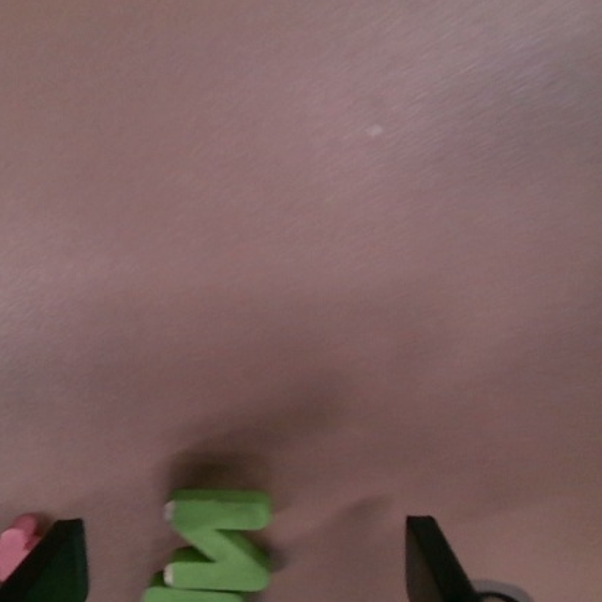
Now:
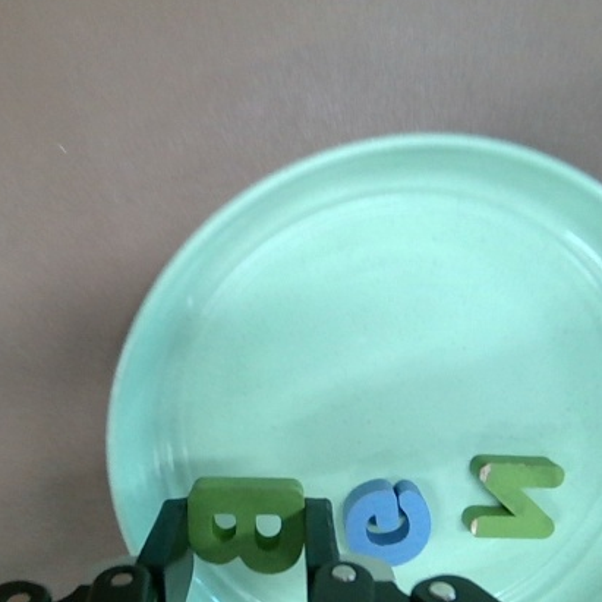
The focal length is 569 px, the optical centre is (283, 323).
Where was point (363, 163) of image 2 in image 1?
out of view
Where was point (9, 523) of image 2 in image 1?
[562, 310]
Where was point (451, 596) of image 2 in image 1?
on the gripper
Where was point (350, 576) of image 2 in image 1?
on the gripper
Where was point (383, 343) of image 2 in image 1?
out of view
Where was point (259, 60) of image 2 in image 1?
out of view
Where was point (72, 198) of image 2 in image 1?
out of view
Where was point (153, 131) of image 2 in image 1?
out of view
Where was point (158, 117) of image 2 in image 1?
out of view
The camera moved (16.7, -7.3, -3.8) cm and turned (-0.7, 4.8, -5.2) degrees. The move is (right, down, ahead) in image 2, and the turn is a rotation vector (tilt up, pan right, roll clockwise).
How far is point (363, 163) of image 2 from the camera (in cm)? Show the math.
Same point in image 1: out of view, so can't triangulate
Depth by eye ≈ 16.9 cm
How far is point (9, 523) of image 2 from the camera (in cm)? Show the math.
Same point in image 1: (562, 310)
Lens distortion: small
Without the rotation = (562, 310) rotated by (0.7, -4.8, 5.2) degrees = (505, 326)
Disparity in x = 505 − 9 = 496 px
Pixels from centre = 505 − 283 = 222 px
Depth = (focal length × move right − pixels from centre × move ahead) ÷ disparity = (569 × 16.7 − 222 × (-3.8)) ÷ 496 = (9502.3 − (-843.6)) ÷ 496 = 10345.9 ÷ 496 = 20.9 cm
